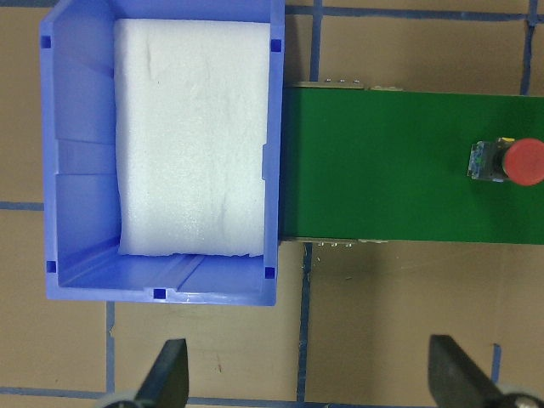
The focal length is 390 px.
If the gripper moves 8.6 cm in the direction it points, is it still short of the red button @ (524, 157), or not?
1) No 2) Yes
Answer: 2)
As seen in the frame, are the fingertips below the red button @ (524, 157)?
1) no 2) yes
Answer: 2)
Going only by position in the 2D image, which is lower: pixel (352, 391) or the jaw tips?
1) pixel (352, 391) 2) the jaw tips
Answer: 1)
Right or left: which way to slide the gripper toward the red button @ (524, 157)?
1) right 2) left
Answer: 1)
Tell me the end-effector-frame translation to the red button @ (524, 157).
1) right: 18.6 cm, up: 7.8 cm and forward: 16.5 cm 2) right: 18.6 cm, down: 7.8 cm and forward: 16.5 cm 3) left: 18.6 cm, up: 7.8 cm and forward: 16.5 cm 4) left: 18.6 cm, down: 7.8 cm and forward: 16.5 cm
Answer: 1)
